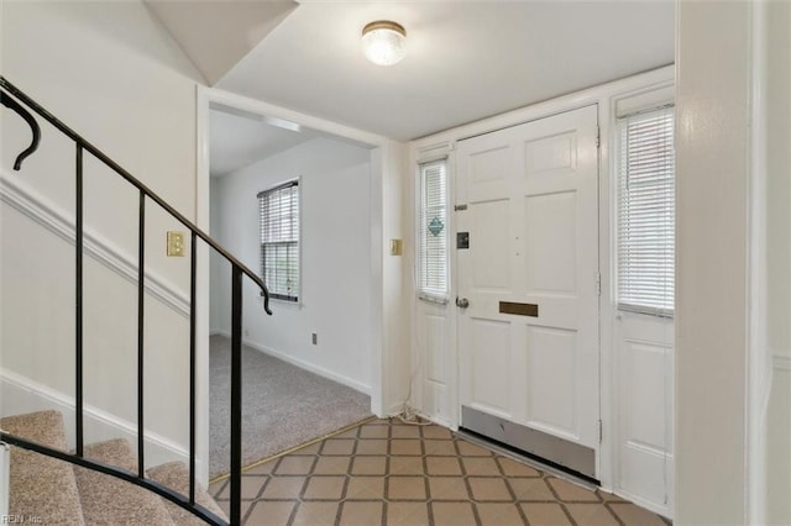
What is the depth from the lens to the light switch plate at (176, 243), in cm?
195.2
